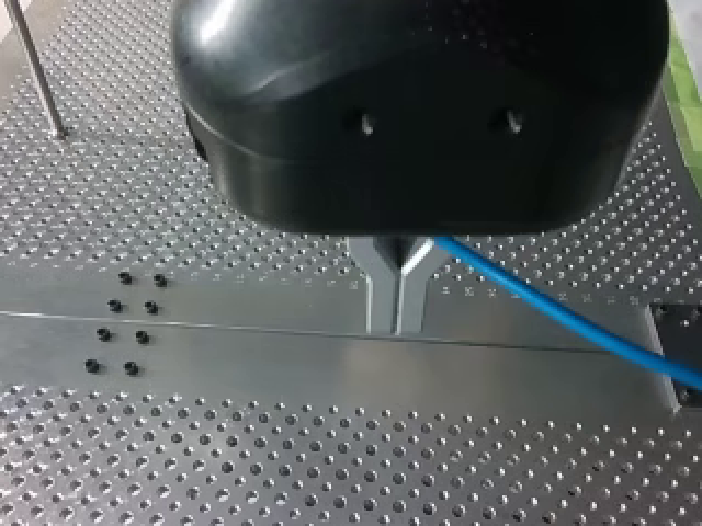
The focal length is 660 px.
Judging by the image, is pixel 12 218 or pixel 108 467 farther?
pixel 12 218

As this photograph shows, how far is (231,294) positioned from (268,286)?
1.28 inches

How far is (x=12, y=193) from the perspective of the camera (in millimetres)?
644

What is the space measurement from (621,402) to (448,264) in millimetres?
183

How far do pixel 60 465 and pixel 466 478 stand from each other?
282mm

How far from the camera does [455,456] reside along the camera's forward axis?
476 mm

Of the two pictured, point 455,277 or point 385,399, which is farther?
point 455,277

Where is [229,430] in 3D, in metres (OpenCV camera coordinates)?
(-0.089, 0.122, 0.481)

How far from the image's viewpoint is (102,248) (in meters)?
0.598

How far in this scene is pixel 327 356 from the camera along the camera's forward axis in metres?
0.527

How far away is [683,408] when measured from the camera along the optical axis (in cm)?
50.2

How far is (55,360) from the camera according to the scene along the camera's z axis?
0.517 meters

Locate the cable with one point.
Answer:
(597, 329)

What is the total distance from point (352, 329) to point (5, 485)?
0.272 metres

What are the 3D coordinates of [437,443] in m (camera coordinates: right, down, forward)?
(0.063, 0.131, 0.479)

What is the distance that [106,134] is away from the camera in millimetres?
709

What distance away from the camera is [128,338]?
0.533 metres

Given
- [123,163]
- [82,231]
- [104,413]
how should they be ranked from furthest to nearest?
[123,163] → [82,231] → [104,413]
